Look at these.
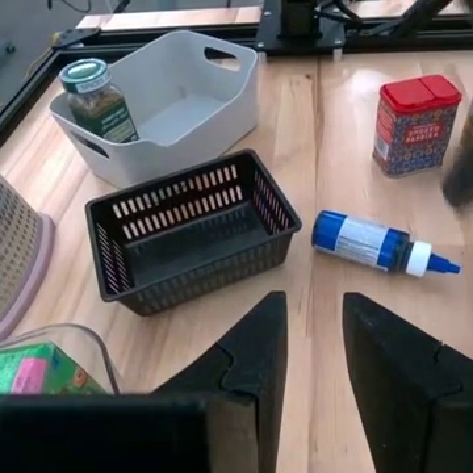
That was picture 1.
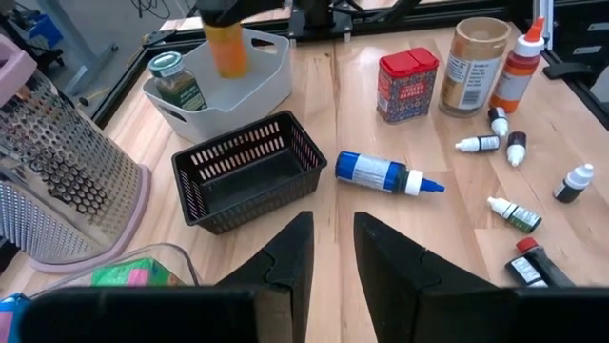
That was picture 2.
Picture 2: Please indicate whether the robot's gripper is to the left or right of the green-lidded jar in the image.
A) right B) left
A
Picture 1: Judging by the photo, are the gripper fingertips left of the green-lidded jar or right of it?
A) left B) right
B
